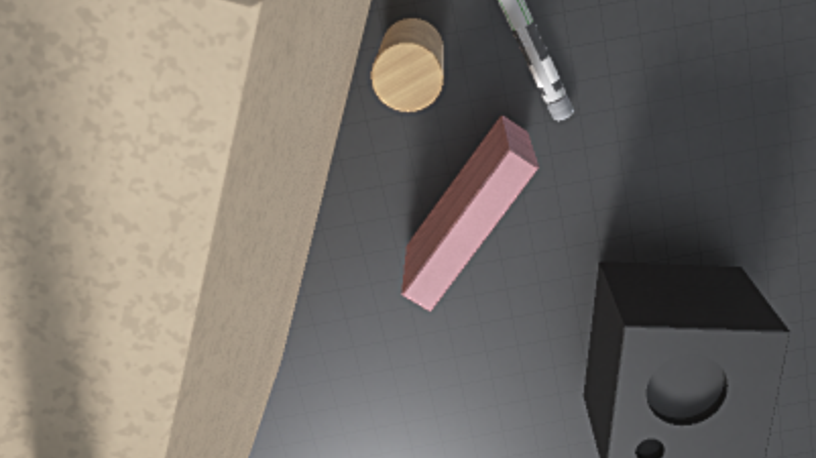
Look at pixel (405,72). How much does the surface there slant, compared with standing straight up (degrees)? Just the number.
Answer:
90
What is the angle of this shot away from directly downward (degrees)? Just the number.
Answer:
23
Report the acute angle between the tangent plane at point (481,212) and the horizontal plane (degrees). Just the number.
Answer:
1
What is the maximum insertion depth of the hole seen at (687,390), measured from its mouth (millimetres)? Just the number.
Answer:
5
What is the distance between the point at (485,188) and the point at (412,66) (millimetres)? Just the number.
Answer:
53
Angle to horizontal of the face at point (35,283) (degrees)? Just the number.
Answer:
0
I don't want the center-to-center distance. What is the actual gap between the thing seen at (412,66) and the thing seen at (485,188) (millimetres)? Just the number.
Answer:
32
